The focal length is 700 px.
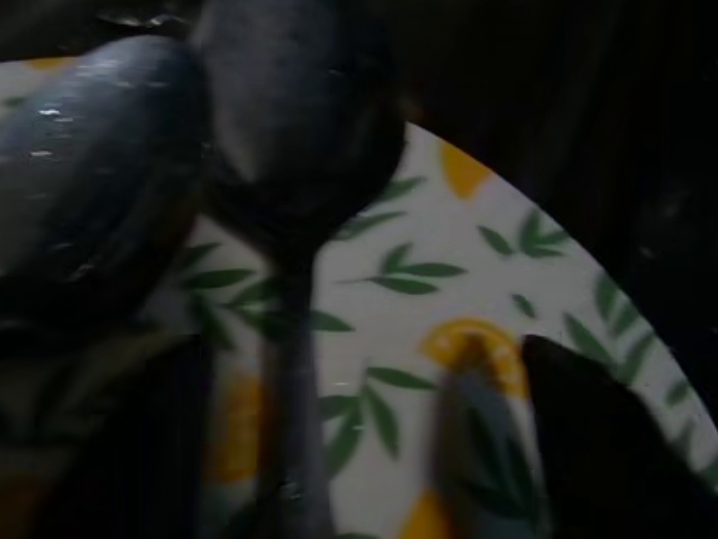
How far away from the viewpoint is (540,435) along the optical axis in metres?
0.10

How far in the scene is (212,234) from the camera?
0.14m

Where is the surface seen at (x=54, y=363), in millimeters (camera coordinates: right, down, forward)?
(-53, 16, 116)

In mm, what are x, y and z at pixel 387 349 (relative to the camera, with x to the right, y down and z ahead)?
(5, 15, 132)

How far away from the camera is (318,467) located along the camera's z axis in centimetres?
11.5

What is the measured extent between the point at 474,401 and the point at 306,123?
61 mm

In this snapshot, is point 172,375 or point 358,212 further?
point 358,212

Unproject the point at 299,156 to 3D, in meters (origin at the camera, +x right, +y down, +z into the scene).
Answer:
(-0.011, -0.021, 0.128)

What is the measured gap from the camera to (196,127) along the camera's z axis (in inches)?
5.13

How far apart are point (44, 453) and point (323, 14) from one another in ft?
0.32

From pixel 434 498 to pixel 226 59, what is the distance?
94 mm

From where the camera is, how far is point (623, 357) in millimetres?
142

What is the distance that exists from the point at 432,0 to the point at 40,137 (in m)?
0.49

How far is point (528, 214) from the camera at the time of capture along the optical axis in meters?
0.15

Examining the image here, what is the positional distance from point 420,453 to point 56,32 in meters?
0.42

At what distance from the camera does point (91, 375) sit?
117mm

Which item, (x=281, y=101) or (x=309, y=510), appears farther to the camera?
(x=281, y=101)

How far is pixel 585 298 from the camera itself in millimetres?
146

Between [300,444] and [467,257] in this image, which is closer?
[300,444]

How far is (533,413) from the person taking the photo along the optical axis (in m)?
0.11
